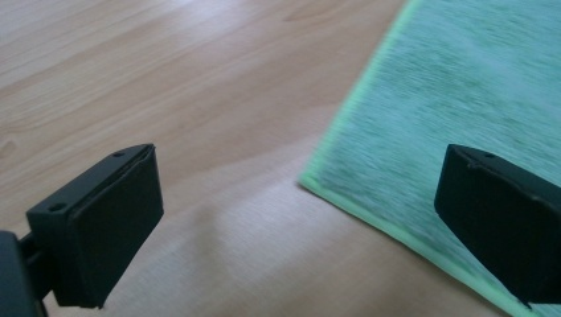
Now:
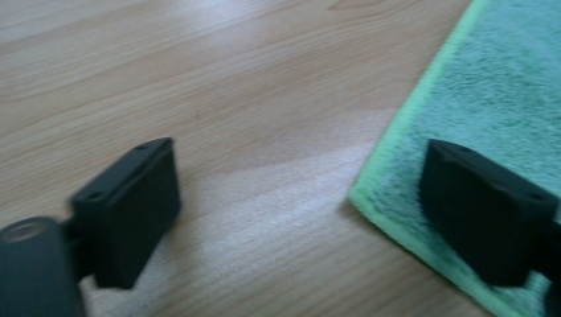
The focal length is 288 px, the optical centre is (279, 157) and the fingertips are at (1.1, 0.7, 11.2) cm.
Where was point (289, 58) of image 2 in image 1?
[253, 69]
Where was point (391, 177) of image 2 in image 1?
[337, 159]
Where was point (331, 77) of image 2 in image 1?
[289, 81]
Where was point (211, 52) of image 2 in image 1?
[188, 70]
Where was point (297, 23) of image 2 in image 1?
[259, 36]
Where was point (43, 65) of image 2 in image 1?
[50, 96]
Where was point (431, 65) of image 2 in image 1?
[369, 61]
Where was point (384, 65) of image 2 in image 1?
[333, 66]
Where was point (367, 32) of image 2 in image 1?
[318, 38]
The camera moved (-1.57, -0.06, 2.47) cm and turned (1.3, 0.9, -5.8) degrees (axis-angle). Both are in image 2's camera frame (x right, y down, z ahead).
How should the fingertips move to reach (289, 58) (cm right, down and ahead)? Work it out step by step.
In image 1: (253, 69)
Lens distortion: small
Corrected for the turn = (253, 69) rotated by (-1.3, -0.9, 5.8) degrees = (257, 74)
Shift in x = 257 - 289 = -32 px
Pixels from centre = 257 - 279 = -22 px
Depth = (focal length · move right - pixels from centre · move ahead) / shift = (288 · (-1.57) - (-22) · 2.47) / (-32) = (-452.16 - (-54.34)) / (-32) = -397.82 / (-32) = 12.4 cm
Right of the camera = (x - centre x) · depth / focal length = (289 - 279) · 12.4 / 288 = 0.4 cm
Down from the camera = (y - centre y) · depth / focal length = (58 - 157) · 12.4 / 288 = -4.3 cm
From the fingertips = (right, down, depth) - fingertips = (0.4, -4.3, 12.4) - (1.1, 0.7, 11.2) = (-0.7, -5.0, 1.2) cm
Between the fingers? no
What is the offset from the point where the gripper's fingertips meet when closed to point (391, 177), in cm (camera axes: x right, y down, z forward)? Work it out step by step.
In image 1: (337, 159)
Lens distortion: small
Corrected for the turn = (337, 159) rotated by (-1.3, -0.9, 5.8) degrees = (332, 171)
Shift in x = 332 - 391 = -59 px
Pixels from centre = 332 - 279 = 53 px
Depth = (focal length · move right - pixels from centre · move ahead) / shift = (288 · (-1.57) - 53 · 2.47) / (-59) = (-452.16 - 130.91) / (-59) = -583.07 / (-59) = 9.9 cm
Right of the camera = (x - centre x) · depth / focal length = (391 - 279) · 9.9 / 288 = 3.8 cm
Down from the camera = (y - centre y) · depth / focal length = (177 - 157) · 9.9 / 288 = 0.7 cm
From the fingertips = (right, down, depth) - fingertips = (3.8, 0.7, 9.9) - (1.1, 0.7, 11.2) = (2.7, 0.0, -1.3) cm
Between the fingers? maybe
